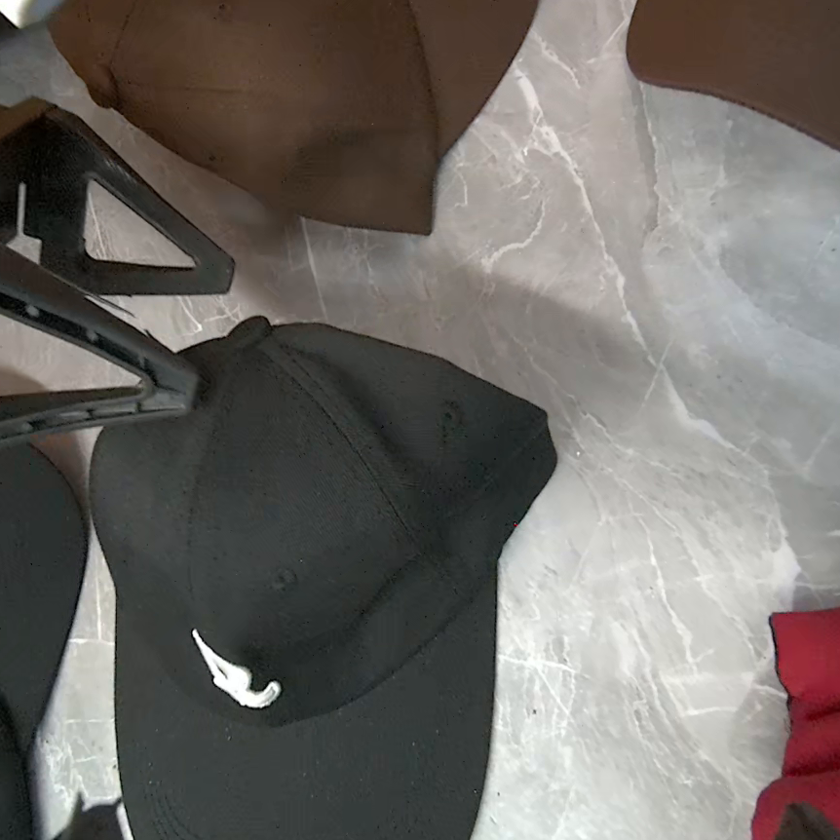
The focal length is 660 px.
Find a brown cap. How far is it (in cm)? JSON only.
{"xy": [301, 36], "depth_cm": 27.3}
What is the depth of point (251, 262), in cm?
34.2
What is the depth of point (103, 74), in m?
0.28
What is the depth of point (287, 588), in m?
0.21
